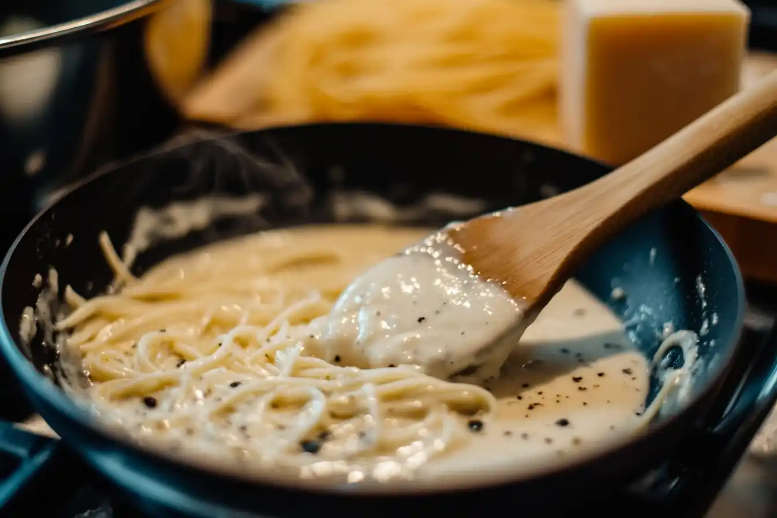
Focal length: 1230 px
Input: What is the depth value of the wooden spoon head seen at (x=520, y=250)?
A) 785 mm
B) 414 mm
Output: B)
